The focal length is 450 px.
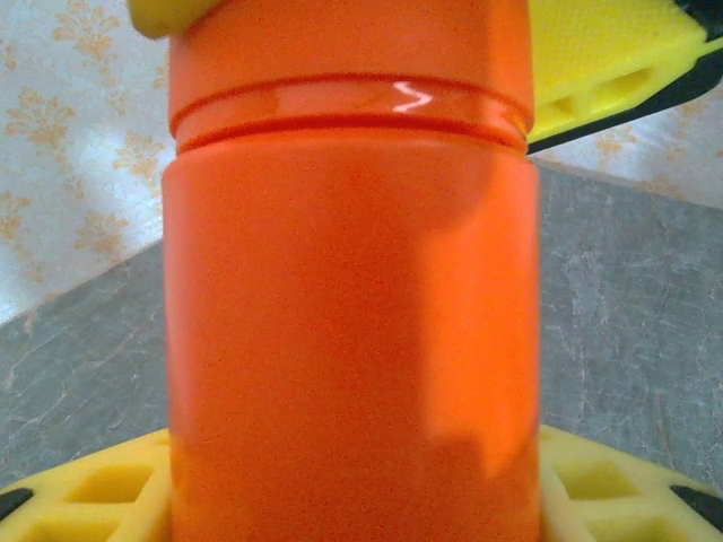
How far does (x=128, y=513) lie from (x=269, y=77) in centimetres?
5.6

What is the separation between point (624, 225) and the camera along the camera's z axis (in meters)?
0.47

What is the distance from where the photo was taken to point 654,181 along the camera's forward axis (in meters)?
0.56

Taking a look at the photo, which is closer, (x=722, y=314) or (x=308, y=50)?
(x=308, y=50)

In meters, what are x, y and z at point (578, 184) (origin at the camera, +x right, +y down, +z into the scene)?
(0.273, -0.107, 0.541)

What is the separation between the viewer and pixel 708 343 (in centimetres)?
33.8

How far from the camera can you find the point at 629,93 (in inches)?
3.12

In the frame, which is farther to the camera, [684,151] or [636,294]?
[684,151]

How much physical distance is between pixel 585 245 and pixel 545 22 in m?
0.42

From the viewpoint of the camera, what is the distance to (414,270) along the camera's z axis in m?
0.05

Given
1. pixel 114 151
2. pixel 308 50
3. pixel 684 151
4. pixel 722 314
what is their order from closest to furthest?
pixel 308 50
pixel 722 314
pixel 114 151
pixel 684 151

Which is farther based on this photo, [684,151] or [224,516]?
[684,151]

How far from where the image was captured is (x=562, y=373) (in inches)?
12.95

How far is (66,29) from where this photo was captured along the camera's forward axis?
1.294ft

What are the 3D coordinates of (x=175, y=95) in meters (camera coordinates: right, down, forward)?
(-0.023, -0.022, 0.056)

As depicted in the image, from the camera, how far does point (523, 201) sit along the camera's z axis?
2.20 inches

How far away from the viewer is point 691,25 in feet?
0.22

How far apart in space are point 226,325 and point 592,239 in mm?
478

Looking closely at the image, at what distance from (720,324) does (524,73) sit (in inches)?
15.87

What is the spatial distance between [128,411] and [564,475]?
34.7 centimetres

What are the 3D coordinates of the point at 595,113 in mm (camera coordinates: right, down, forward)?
(45, -30, 83)

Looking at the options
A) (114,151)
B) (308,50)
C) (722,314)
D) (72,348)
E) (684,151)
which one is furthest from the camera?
(684,151)

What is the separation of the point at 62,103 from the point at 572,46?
1.557 feet
